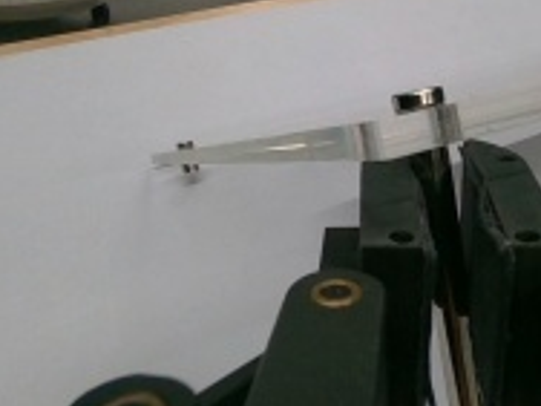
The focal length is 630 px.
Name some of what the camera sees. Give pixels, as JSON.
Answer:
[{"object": "small metal stud", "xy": [418, 102]}]

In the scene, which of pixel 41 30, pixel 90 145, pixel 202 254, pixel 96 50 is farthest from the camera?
pixel 41 30

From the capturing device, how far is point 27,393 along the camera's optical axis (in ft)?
0.722

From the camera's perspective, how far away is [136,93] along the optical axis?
14.30 inches

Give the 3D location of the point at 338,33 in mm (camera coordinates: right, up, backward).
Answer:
(46, 116, -417)

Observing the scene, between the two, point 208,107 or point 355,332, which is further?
point 208,107

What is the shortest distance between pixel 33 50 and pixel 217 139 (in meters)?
0.159

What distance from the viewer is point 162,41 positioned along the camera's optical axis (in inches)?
16.22

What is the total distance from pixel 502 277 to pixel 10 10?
1.816m

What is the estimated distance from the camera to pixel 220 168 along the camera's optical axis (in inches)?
12.07

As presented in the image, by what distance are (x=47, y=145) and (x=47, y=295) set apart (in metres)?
0.103

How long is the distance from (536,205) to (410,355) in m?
0.026

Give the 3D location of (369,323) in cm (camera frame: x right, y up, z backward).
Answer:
(1.1, -1.3, -6.7)

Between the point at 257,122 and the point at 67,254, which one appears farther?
the point at 257,122

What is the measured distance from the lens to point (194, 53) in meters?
0.400

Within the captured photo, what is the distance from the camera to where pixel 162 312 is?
241mm

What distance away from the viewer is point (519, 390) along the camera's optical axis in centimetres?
7.8

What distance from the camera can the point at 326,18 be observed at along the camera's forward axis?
1.421 ft
